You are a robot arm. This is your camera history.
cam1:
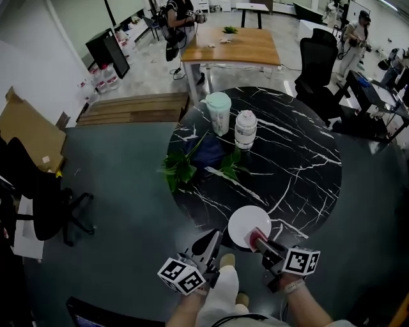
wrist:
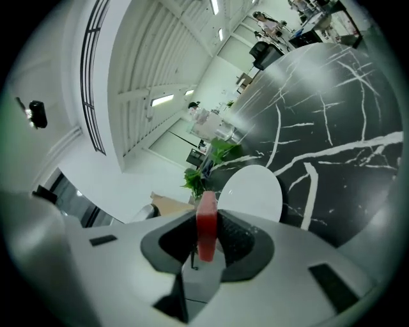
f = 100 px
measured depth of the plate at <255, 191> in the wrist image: 0.14 m.
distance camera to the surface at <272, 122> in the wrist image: 0.18 m.
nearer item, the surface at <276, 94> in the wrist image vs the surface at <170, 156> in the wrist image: The surface at <276, 94> in the wrist image.
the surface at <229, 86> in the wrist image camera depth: 4.43 m.
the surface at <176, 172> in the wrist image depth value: 3.19 m.
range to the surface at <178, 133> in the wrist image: 4.45 m.
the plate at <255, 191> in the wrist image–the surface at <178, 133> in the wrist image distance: 4.78 m.
